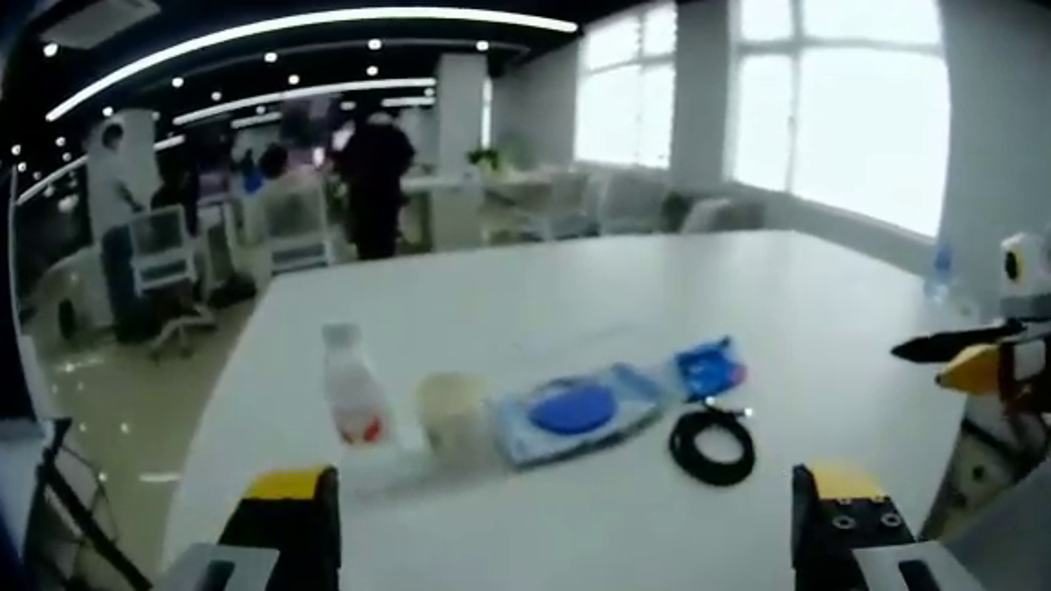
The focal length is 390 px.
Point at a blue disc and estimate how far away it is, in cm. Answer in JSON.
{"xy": [573, 406], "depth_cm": 45.2}
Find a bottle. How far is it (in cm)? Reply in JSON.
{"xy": [356, 399], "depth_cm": 28.0}
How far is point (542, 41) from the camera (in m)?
4.660
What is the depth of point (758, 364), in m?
0.575
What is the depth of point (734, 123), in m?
2.587
